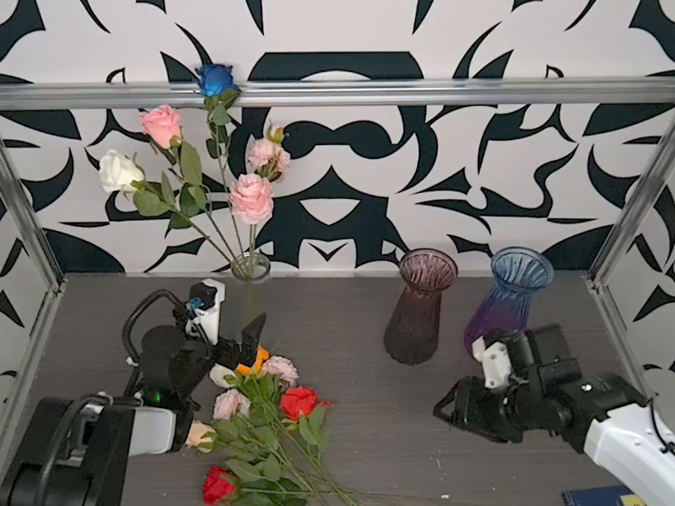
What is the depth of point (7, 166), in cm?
105.5
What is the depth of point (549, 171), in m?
1.106
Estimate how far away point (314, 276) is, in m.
1.261
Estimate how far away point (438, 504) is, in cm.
92.1
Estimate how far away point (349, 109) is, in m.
1.004
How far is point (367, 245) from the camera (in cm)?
123.9
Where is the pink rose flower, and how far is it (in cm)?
(164, 124), 84.2 cm
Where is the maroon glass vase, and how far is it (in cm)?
(416, 315), 101.3 cm
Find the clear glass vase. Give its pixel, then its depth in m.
(249, 267), 0.999 m
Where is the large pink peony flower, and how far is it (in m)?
(251, 195), 0.881 m
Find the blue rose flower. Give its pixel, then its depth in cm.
(217, 82), 88.4 cm
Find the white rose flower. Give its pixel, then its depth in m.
(118, 172), 0.766 m
